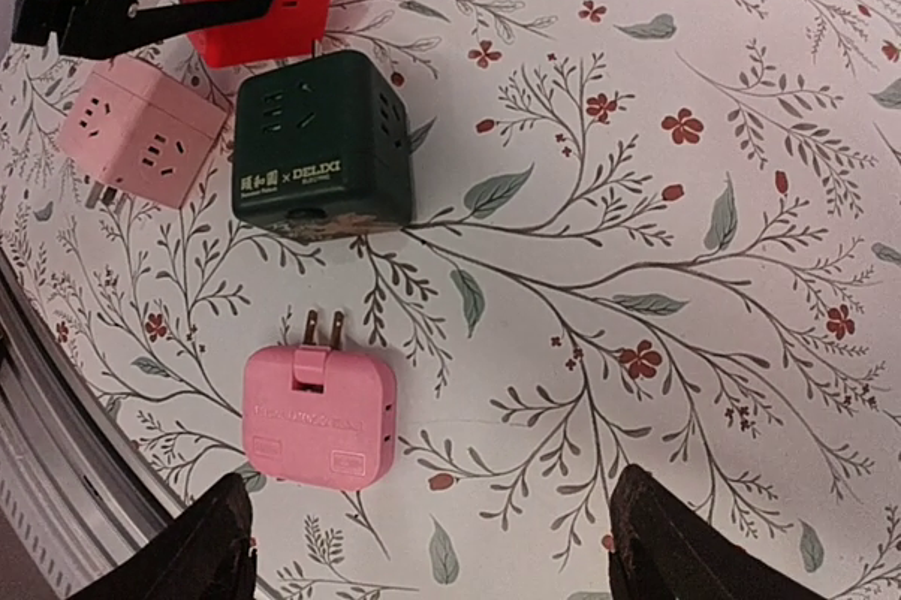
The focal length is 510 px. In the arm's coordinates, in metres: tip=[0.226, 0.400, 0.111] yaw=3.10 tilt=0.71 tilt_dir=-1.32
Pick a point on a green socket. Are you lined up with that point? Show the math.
Green socket: at (321, 144)
Spot straight below the gripper: (492, 432)
Error right in the picture ≈ -0.045 m
Error up in the picture ≈ 0.100 m
Picture right, in the arm's axes = (cos(yaw), sin(yaw)) = (cos(3.10), sin(3.10)) = (-0.999, 0.042)
Picture up, in the arm's axes = (-sin(yaw), cos(yaw)) = (-0.042, -0.999)
Move = error right × picture right + error up × picture up = -0.045 × (-0.999, 0.042) + 0.100 × (-0.042, -0.999) = (0.041, -0.102) m
Target = tip + move = (0.226, 0.400) + (0.041, -0.102) = (0.267, 0.298) m
Length of the move = √(0.041² + (-0.102)²) = 0.110 m
Lined up (within 0.02 m)? 0.110 ≥ 0.02, so no
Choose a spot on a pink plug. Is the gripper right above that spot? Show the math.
Pink plug: at (318, 413)
Spot straight below the gripper: (492, 432)
Error right in the picture ≈ -0.066 m
Error up in the picture ≈ 0.008 m
Picture right, in the arm's axes = (cos(yaw), sin(yaw)) = (cos(3.10), sin(3.10)) = (-0.999, 0.042)
Picture up, in the arm's axes = (-sin(yaw), cos(yaw)) = (-0.042, -0.999)
Move = error right × picture right + error up × picture up = -0.066 × (-0.999, 0.042) + 0.008 × (-0.042, -0.999) = (0.066, -0.011) m
Target = tip + move = (0.226, 0.400) + (0.066, -0.011) = (0.292, 0.389) m
Length of the move = √(0.066² + (-0.011)²) = 0.067 m
Lined up (within 0.02 m)? 0.067 ≥ 0.02, so no
